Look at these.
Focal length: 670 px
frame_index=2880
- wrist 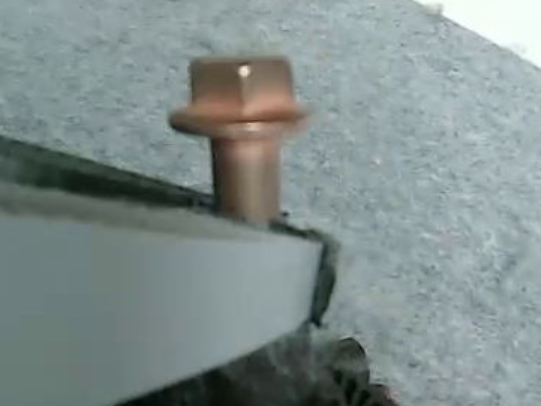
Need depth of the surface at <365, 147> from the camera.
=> 34.2 centimeters
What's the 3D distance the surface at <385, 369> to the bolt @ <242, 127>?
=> 17.1 centimeters
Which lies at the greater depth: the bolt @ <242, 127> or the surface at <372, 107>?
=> the surface at <372, 107>
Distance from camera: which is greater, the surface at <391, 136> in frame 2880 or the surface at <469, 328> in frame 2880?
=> the surface at <391, 136> in frame 2880
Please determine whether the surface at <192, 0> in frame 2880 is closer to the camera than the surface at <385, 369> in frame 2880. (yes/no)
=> no
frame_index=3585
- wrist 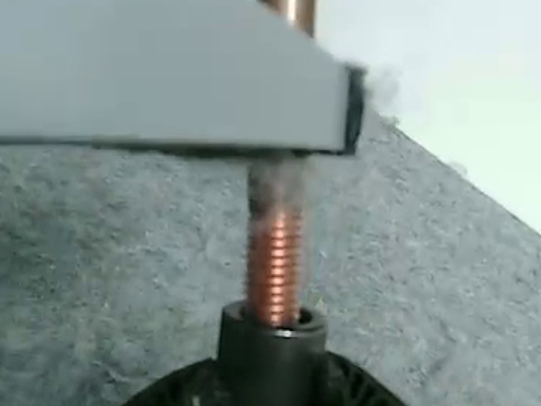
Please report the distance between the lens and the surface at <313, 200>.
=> 38.6 centimeters
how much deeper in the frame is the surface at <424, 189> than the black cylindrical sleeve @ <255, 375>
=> 33.0 centimeters
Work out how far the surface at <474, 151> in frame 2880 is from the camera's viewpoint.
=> 35.7 centimeters
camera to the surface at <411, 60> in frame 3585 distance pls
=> 48.7 centimeters
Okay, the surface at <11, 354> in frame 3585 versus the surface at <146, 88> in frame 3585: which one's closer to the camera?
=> the surface at <146, 88> in frame 3585
